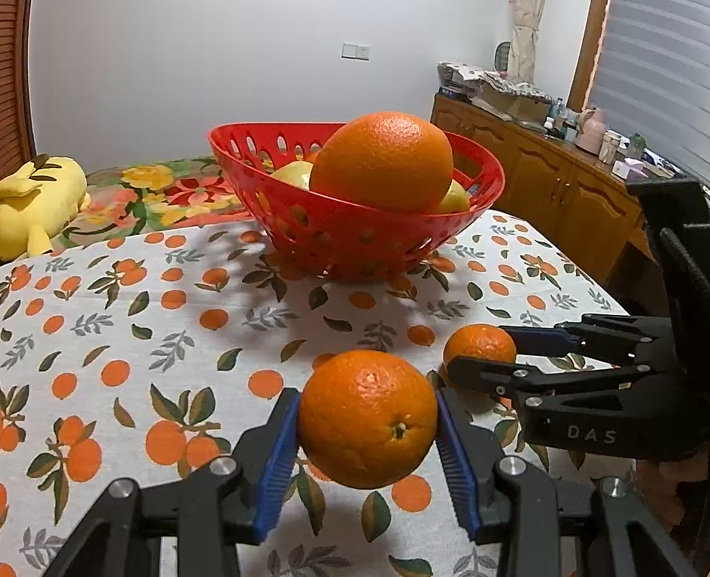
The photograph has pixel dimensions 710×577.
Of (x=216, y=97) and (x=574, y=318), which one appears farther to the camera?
(x=216, y=97)

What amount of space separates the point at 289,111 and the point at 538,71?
1.53 metres

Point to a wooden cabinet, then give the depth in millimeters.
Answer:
(558,181), 1343 millimeters

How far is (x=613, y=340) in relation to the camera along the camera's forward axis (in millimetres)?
168

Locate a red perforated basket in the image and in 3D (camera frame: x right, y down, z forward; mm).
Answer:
(367, 233), at (7, -33, 209)

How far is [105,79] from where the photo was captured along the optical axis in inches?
51.71

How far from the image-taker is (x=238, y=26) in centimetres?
144.1

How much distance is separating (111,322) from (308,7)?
201.8 cm

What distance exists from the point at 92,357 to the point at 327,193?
0.19m

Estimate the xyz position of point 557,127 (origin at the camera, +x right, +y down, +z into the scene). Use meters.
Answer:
(1.049, -0.867, 1.523)

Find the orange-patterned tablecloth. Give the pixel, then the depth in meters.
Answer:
[83, 338], 0.197 meters

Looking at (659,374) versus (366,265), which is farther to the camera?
(366,265)

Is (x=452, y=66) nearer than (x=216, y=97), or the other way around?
(x=216, y=97)

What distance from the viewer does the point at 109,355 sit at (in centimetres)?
19.2

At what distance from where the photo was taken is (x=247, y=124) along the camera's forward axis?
0.30 m

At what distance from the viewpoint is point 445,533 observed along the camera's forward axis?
139mm

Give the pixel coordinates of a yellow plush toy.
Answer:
[34, 206]

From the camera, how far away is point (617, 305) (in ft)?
1.07

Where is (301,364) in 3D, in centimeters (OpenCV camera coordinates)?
(-3.3, 4.7, 21.5)

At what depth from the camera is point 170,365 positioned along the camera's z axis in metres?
0.20

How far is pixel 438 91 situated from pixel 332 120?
0.73 metres
